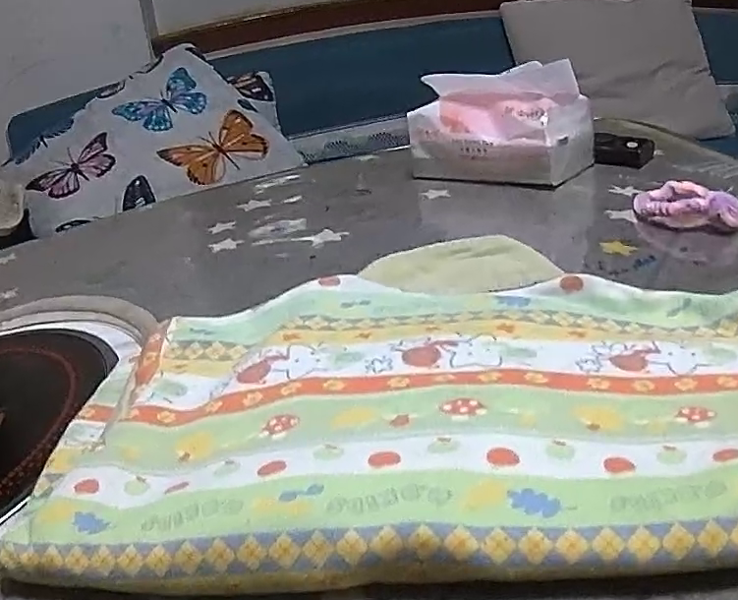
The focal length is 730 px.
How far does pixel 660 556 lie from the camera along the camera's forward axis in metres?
0.176

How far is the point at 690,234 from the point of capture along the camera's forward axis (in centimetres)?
41.5

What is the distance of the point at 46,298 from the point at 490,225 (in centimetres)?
30.8

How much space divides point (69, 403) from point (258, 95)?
159.9 centimetres

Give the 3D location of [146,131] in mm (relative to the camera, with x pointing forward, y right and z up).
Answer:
(1618, -508, 403)

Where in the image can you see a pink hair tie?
[688,205]

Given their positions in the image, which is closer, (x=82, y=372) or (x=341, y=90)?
(x=82, y=372)

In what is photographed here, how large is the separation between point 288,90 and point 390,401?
5.797 ft

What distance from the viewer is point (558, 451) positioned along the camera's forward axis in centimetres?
21.3

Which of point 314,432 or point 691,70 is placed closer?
point 314,432

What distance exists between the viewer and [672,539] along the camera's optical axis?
0.177 metres

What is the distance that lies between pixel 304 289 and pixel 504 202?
8.71 inches

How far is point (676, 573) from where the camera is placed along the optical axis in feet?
0.608

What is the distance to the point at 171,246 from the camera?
0.527 m

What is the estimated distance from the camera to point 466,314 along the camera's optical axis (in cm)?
30.3

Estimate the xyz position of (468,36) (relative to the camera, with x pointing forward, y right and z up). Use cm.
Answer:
(193.9, 26.0, 74.0)

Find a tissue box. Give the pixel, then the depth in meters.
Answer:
(501,136), 0.524 meters

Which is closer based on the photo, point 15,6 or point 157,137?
point 157,137

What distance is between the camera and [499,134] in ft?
1.724
